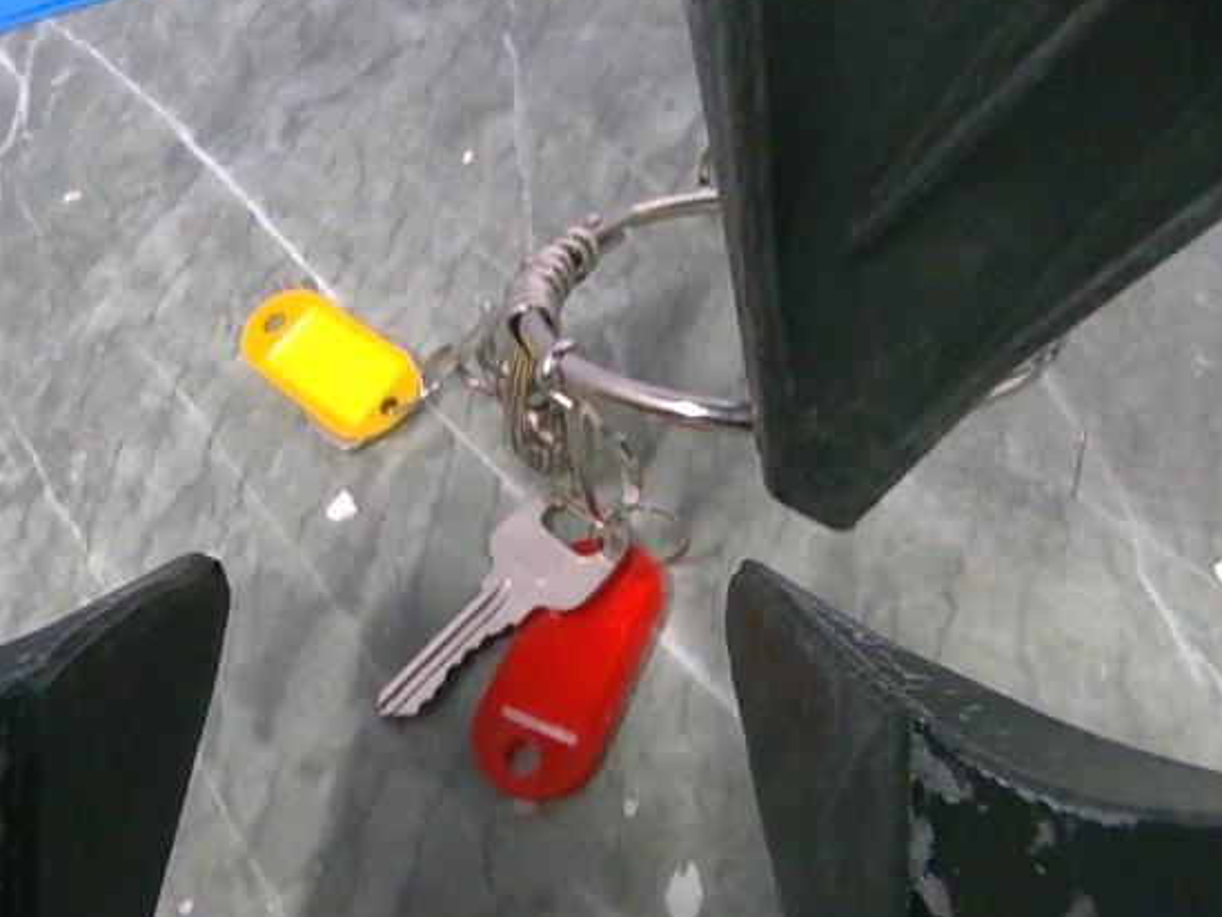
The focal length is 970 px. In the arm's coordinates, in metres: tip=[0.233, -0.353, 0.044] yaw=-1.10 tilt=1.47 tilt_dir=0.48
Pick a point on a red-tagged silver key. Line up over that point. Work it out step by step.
Red-tagged silver key: at (544, 577)
Where the gripper would land: (500, 632)
Gap right in the picture ≈ 0.009 m
Gap up in the picture ≈ 0.010 m
Picture right, in the arm's axes = (cos(yaw), sin(yaw)) = (cos(-1.10), sin(-1.10)) = (0.454, -0.891)
Picture up, in the arm's axes = (-sin(yaw), cos(yaw)) = (0.891, 0.454)
Move = gap right * picture right + gap up * picture up = 0.009 * (0.454, -0.891) + 0.010 * (0.891, 0.454) = (0.013, -0.003) m
Target = tip + move = (0.233, -0.353) + (0.013, -0.003) = (0.246, -0.356) m
Length of the move = sqrt(0.013^2 + (-0.003)^2) = 0.013 m
Already lined up (within 0.02 m)? 0.013 < 0.02, so yes
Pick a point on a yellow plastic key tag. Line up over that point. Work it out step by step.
Yellow plastic key tag: at (339, 370)
Where the gripper would land: (500, 632)
Gap right in the picture ≈ -0.032 m
Gap up in the picture ≈ 0.056 m
Picture right, in the arm's axes = (cos(yaw), sin(yaw)) = (cos(-1.10), sin(-1.10)) = (0.454, -0.891)
Picture up, in the arm's axes = (-sin(yaw), cos(yaw)) = (0.891, 0.454)
Move = gap right * picture right + gap up * picture up = -0.032 * (0.454, -0.891) + 0.056 * (0.891, 0.454) = (0.035, 0.054) m
Target = tip + move = (0.233, -0.353) + (0.035, 0.054) = (0.268, -0.299) m
Length of the move = sqrt(0.035^2 + 0.054^2) = 0.064 m
Already lined up (within 0.02 m)? 0.064 >= 0.02, so no
